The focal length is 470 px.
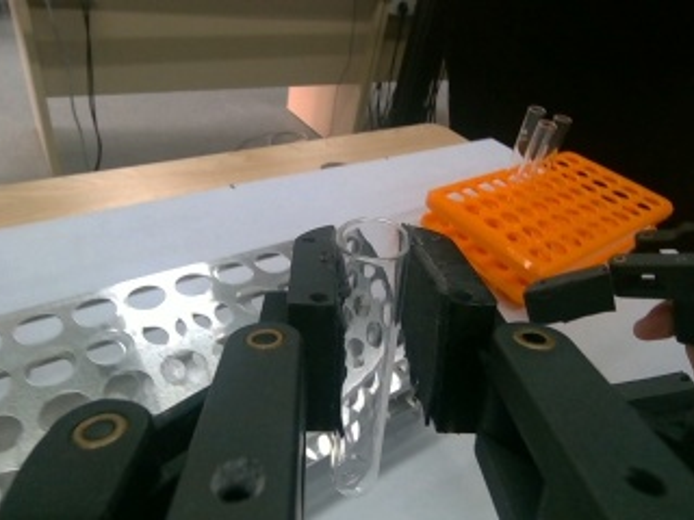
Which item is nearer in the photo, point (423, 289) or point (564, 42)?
point (423, 289)

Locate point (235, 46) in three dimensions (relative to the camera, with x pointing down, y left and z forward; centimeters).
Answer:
(-67.4, 35.4, 146.3)

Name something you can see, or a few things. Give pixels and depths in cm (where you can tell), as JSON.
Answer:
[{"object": "clear glass test tube", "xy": [378, 245]}, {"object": "orange rack", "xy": [556, 204], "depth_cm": 43.7}]

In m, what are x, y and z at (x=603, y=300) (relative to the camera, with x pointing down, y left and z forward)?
(0.019, -0.124, 0.234)

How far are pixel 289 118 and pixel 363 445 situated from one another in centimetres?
234.1

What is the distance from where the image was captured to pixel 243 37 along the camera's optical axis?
145.9 centimetres

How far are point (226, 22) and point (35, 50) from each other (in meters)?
0.534

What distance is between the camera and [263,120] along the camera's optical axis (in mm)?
2224

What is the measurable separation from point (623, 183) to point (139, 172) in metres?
0.501

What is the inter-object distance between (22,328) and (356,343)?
16.5 centimetres

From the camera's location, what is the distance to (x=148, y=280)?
9.07 inches

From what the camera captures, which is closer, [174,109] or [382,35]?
[382,35]

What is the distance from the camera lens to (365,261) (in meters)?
0.100

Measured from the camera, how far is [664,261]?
0.217m

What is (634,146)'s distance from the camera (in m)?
1.055

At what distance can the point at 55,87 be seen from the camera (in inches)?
51.20

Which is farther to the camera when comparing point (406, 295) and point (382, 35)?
point (382, 35)

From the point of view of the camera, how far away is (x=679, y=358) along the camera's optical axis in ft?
1.233
